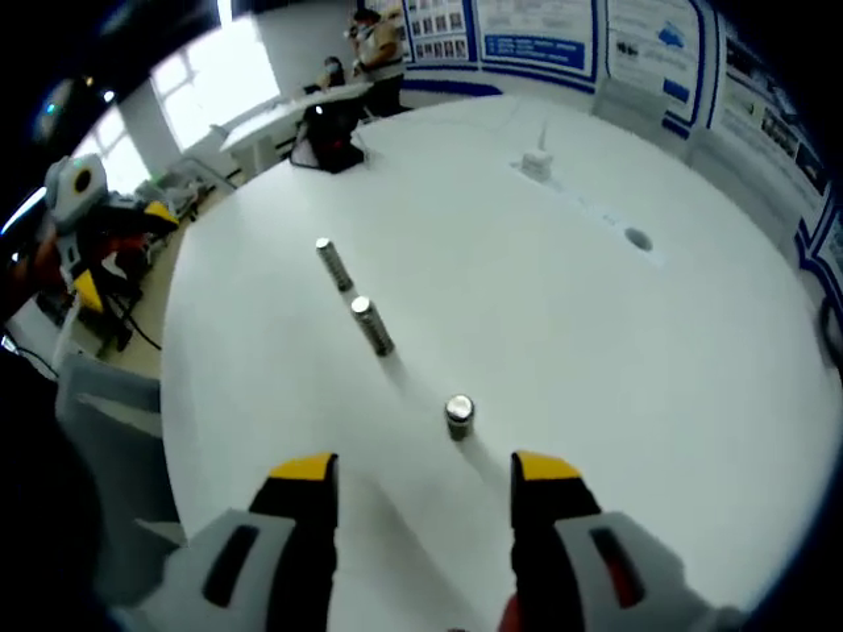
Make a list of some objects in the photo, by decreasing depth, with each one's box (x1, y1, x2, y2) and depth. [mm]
1. white table: [220, 83, 370, 180]; 1229 mm
2. black device: [290, 99, 365, 174]; 415 mm
3. white power socket: [520, 149, 553, 183]; 301 mm
4. silver metal cylinder: [316, 237, 353, 292]; 211 mm
5. silver metal cylinder: [350, 296, 395, 357]; 166 mm
6. silver metal cylinder: [445, 395, 476, 441]; 125 mm

